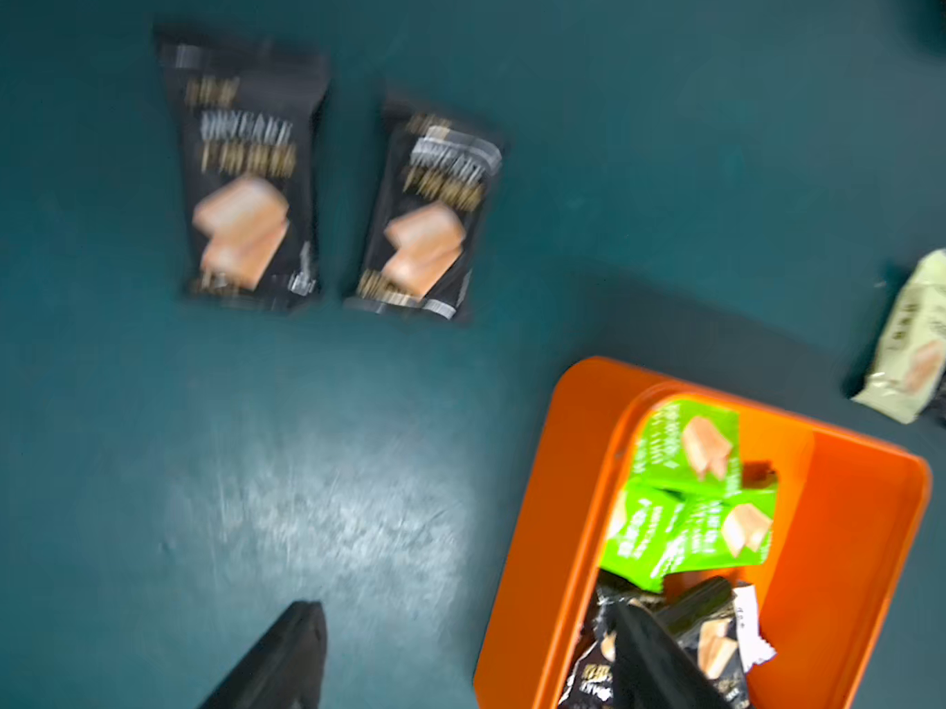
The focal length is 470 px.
### If I push the storage box at (855,487) from its right side, will it move away from the centre or toward the centre of the photo?
Toward the centre

### If the camera swivels sideways, in which direction, right or left, does the storage box at (855,487) get centred before it is lost?
Right

